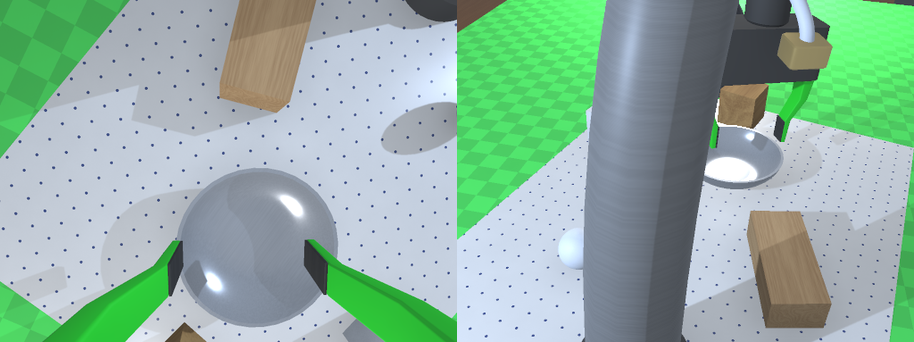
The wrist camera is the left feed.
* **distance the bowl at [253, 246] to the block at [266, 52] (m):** 0.156
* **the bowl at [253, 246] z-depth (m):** 0.173
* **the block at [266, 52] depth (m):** 0.136
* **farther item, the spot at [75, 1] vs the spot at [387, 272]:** spot at [387, 272]
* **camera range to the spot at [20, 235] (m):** 0.167
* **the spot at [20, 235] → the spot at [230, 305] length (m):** 0.191
